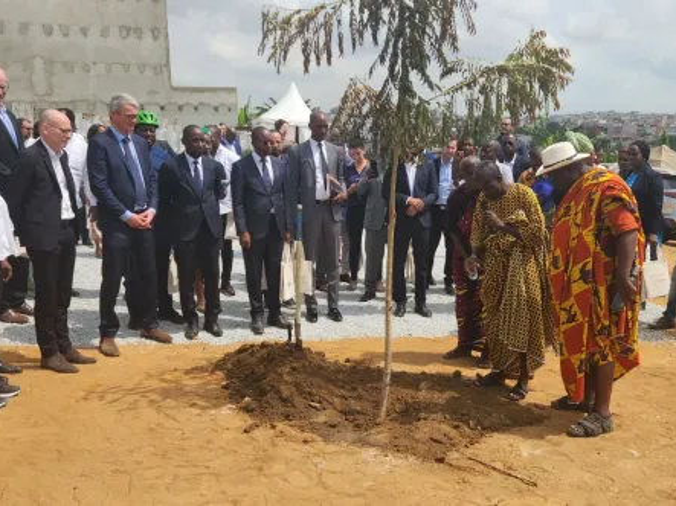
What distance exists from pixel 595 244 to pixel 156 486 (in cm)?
295

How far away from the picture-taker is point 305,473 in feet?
13.7

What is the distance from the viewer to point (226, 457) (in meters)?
4.39

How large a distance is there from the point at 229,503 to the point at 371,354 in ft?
10.3

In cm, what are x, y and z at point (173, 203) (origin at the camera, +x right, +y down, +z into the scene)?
(-152, -46, 708)

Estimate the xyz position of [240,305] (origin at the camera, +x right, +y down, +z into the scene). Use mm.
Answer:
(-1104, 600, 8630)

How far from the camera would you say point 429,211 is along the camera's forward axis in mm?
8202

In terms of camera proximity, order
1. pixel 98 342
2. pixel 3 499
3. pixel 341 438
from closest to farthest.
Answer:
pixel 3 499, pixel 341 438, pixel 98 342

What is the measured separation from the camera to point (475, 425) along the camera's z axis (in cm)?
489

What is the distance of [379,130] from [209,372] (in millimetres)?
2526

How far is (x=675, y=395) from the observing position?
5.75 meters

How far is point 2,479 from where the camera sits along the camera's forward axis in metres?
4.06

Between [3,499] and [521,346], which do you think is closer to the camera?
[3,499]

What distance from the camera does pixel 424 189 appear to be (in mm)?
8097

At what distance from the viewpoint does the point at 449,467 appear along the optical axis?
4.27 metres

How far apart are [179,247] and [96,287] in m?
2.64

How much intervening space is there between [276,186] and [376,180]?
1.87 m

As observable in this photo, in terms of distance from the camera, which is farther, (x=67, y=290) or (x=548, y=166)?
(x=67, y=290)

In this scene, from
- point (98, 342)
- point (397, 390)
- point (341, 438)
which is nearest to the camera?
point (341, 438)

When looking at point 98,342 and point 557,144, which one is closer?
point 557,144

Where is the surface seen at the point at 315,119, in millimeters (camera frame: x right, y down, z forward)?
(-232, -1388, 7796)

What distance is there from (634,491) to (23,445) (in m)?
3.50

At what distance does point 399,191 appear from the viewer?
809cm
